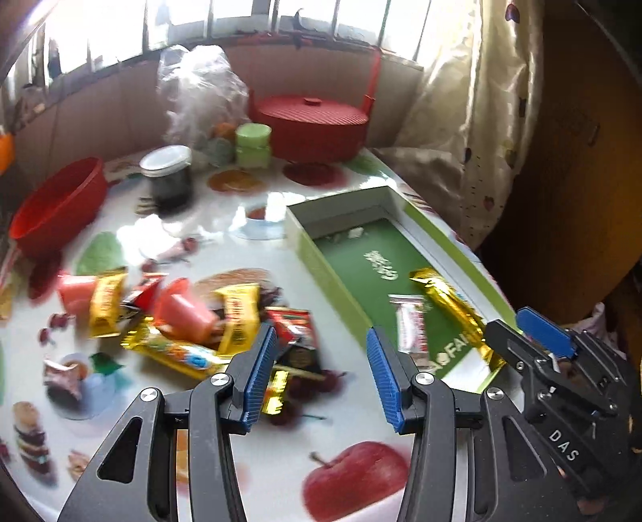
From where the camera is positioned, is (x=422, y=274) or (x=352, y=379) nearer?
(x=352, y=379)

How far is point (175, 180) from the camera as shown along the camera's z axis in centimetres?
26.3

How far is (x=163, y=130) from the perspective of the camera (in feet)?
1.287

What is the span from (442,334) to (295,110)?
15.44 inches

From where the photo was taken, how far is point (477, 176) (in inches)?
20.00

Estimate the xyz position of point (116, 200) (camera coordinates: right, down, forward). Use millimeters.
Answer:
(-314, -107, 275)

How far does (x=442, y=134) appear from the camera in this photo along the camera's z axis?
22.58 inches

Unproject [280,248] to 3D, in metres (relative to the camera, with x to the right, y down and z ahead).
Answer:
(-0.040, -0.022, 0.255)

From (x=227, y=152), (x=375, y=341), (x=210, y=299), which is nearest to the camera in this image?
(x=375, y=341)

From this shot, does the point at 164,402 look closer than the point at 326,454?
Yes

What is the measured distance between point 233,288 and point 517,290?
0.975 metres

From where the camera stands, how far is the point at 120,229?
24.0 centimetres

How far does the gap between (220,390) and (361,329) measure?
0.131 metres

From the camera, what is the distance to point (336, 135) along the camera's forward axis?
1.167 ft

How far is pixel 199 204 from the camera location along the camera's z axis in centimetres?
28.4

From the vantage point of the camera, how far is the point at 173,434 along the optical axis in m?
0.062

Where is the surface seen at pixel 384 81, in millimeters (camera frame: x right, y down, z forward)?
(177, -511, 509)

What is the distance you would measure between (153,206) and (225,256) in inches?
5.99

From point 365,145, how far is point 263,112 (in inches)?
15.40

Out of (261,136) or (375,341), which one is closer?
(375,341)

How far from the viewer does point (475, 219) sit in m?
0.552

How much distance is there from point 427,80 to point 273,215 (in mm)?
634

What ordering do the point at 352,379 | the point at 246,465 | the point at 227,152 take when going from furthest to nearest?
1. the point at 227,152
2. the point at 352,379
3. the point at 246,465
